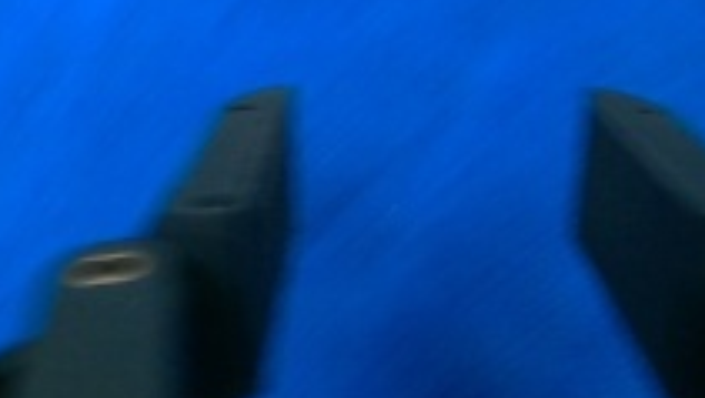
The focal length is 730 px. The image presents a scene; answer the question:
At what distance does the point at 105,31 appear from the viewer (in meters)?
0.186

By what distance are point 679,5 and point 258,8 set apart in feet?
0.349

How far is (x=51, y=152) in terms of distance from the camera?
0.565 feet

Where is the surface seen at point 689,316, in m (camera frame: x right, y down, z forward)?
(0.035, 0.012, 0.074)

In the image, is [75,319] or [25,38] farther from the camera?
[25,38]

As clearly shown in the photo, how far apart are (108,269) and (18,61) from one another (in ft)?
0.439

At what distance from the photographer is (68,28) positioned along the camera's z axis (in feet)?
0.614

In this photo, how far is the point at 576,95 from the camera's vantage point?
16.6 cm

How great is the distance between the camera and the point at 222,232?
0.073m

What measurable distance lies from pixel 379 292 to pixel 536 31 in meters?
0.075

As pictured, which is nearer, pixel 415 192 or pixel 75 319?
pixel 75 319

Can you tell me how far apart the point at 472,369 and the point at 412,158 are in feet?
0.152

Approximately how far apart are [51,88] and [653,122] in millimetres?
144

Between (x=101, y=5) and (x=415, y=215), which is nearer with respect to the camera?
(x=415, y=215)

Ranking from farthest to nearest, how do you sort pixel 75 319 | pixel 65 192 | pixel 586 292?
pixel 65 192 → pixel 586 292 → pixel 75 319

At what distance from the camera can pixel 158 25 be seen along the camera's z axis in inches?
7.31

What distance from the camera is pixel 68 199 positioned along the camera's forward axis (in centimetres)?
16.7

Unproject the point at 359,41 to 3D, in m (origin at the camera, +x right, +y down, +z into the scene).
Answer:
(0.002, -0.039, 0.176)

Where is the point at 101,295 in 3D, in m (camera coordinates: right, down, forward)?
(-0.022, 0.008, 0.067)

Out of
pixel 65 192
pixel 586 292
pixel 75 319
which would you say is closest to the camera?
pixel 75 319

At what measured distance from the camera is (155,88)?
0.178 m

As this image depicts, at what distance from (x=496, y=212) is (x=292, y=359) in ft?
0.170

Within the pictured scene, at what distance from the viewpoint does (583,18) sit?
0.174 m
